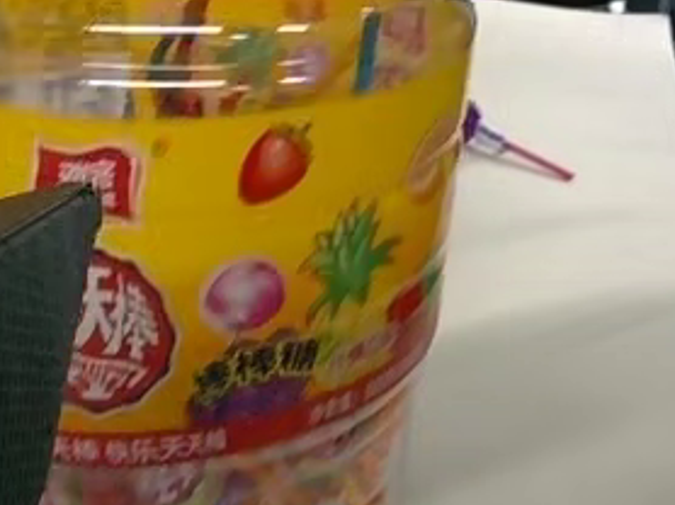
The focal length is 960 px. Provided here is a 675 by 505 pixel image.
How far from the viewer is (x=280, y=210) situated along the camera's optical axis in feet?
0.562

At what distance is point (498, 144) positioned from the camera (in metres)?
0.563

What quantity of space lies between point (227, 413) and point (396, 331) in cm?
4.1

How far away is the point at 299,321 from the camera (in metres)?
0.186

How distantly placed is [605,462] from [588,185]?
0.223 m

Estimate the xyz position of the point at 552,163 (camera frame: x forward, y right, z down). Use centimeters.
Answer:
(54.7, 12.3, -5.1)

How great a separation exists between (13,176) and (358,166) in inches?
2.36

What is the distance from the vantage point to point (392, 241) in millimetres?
192

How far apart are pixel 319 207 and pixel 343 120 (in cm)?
1.7

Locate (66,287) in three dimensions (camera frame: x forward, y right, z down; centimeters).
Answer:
(9.2, -2.6, 0.3)

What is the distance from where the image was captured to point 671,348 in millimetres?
400

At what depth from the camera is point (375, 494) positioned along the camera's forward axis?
0.249 metres

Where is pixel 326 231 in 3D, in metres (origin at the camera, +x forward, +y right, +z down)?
(0.179, -0.002, -0.004)

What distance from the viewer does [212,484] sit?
20.6 cm

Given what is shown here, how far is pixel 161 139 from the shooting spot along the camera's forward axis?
0.158 metres

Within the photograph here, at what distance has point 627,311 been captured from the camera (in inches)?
16.54
